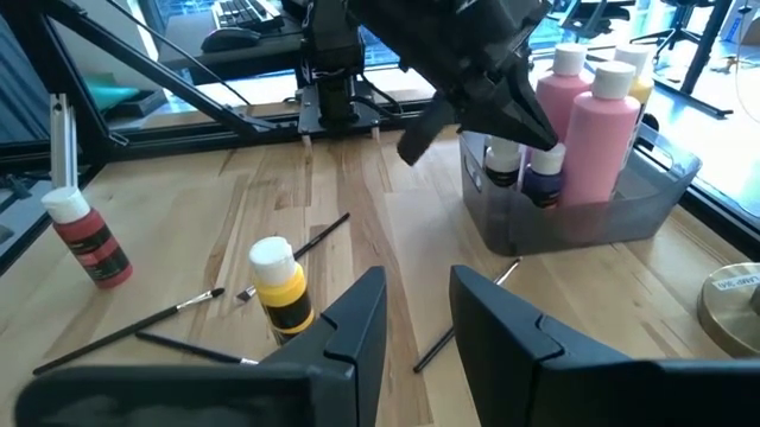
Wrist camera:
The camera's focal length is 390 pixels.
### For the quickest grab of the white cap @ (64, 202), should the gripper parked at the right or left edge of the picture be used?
Left

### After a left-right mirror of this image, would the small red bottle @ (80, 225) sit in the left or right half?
Right

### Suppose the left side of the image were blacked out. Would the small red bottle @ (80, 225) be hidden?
Yes

